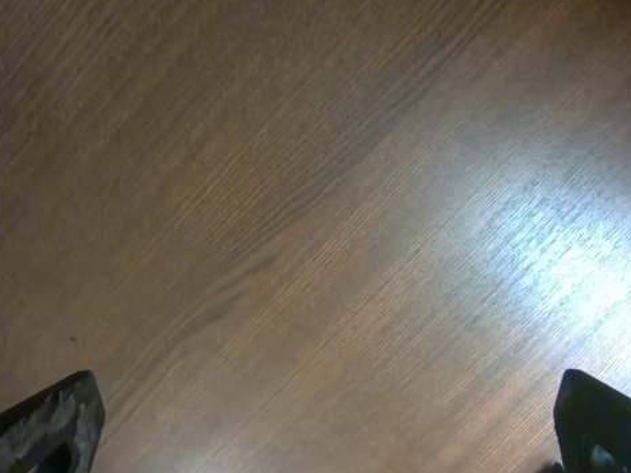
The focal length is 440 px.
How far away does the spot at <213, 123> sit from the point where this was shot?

0.291m, roughly.

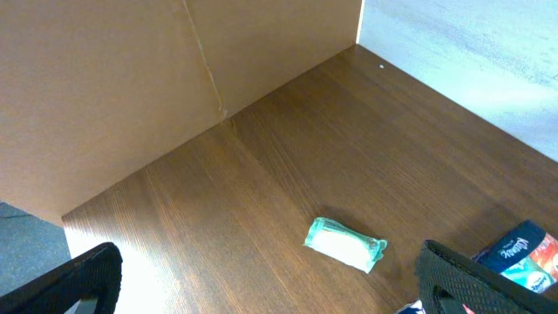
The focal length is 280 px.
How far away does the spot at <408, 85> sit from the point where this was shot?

0.661m, roughly.

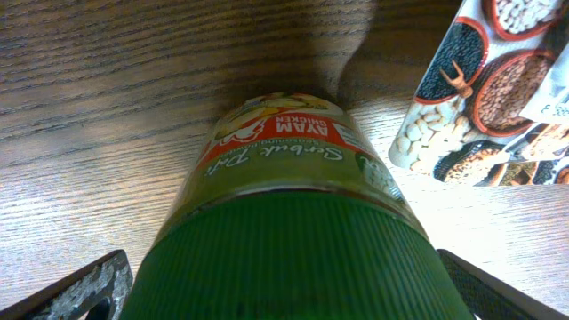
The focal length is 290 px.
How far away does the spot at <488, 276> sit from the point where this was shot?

0.072m, roughly.

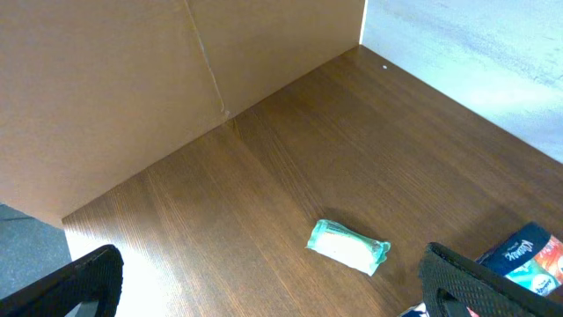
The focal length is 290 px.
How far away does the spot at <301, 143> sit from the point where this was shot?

0.603m, roughly.

